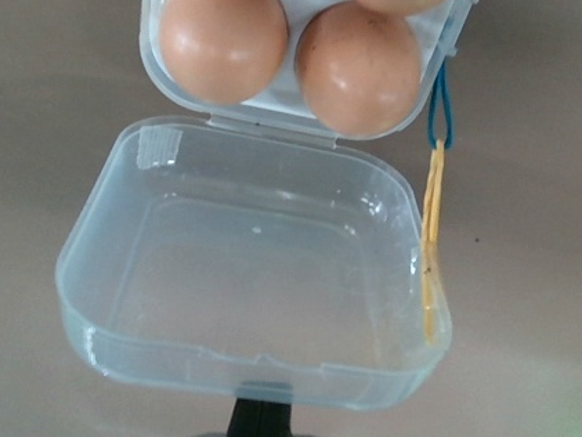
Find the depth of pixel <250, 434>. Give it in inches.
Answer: Approximately 5.1 in
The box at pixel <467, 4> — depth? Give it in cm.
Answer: Approximately 17.4 cm
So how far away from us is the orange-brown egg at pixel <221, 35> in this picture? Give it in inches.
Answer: Approximately 6.4 in
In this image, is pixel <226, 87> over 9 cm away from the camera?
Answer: Yep
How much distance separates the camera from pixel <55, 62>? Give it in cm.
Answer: Approximately 21.9 cm
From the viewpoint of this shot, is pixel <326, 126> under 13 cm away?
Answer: Nope
